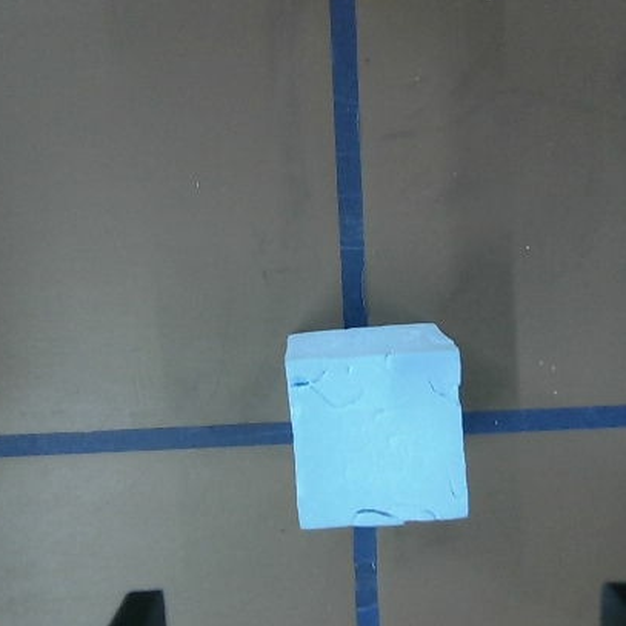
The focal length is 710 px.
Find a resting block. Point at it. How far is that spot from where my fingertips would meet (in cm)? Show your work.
Where the fingertips would meet: pixel (379, 604), depth ≈ 16.0 cm
Resting block: pixel (376, 412), depth ≈ 24.4 cm
Forward = object depth − fingertip depth = 24.4 − 16.0 = 8.4 cm
Right of the fingertips ≈ 0.5 cm
Down from the fingertips ≈ -3.5 cm
Total distance = √(forward² + right² + down²) = √(8.4² + 0.5² + (-3.5)²) = 9.1 cm
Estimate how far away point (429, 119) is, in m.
0.28
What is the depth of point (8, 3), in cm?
27.3
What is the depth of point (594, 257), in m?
0.29
